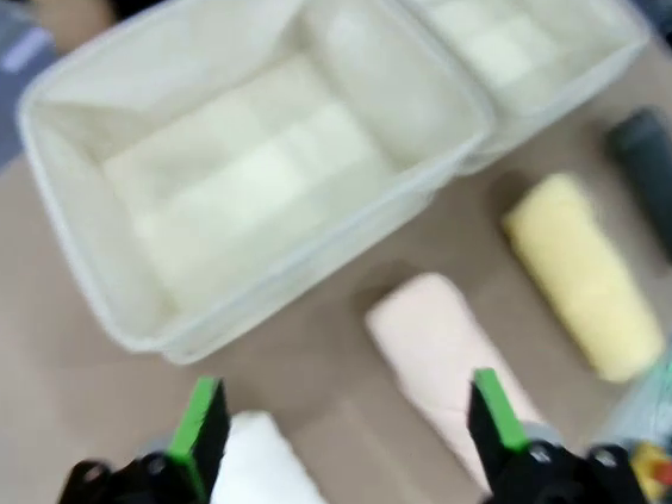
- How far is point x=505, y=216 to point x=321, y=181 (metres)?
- around 0.189 m
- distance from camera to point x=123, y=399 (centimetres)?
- around 32.2 cm
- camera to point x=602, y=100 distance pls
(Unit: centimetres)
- around 48.3 cm
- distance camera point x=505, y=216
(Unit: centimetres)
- around 41.5 cm
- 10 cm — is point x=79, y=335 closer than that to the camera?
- no
